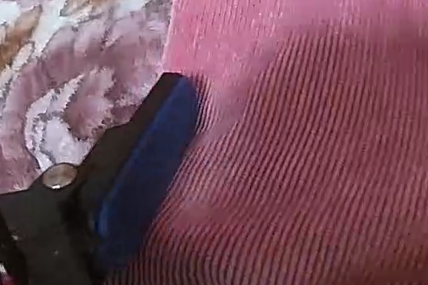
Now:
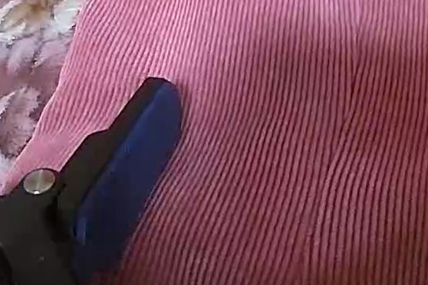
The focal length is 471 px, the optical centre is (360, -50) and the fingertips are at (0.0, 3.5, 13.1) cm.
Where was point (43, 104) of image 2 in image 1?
[119, 83]
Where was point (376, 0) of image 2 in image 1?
out of view
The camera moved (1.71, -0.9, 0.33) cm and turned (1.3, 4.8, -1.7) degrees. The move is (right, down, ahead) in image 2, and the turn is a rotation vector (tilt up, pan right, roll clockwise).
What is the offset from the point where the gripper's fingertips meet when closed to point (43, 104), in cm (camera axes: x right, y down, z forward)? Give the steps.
In image 1: (119, 83)
Lens distortion: too large to triangulate
Estimated depth ≈ 15.0 cm
Right of the camera ≈ -12.7 cm
Down from the camera ≈ 6.2 cm
Offset = (right, down, depth) − fingertips = (-12.7, 6.2, 15.0) − (0.0, 3.5, 13.1) = (-12.7, 2.7, 1.9) cm
Is that point where the fingertips would close? no
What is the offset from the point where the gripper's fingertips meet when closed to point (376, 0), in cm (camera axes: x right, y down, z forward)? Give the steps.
In image 1: out of view, so can't triangulate
Estimated depth ≈ 13.8 cm
Right of the camera = (x − centre x) × depth ÷ focal length = (376 − 360) × 13.8 ÷ 471 = 0.5 cm
Down from the camera = (y − centre y) × depth ÷ focal length = (0 − (-50)) × 13.8 ÷ 471 = 1.5 cm
Offset = (right, down, depth) − fingertips = (0.5, 1.5, 13.8) − (0.0, 3.5, 13.1) = (0.5, -2.0, 0.7) cm
Is that point where the fingertips would close? maybe
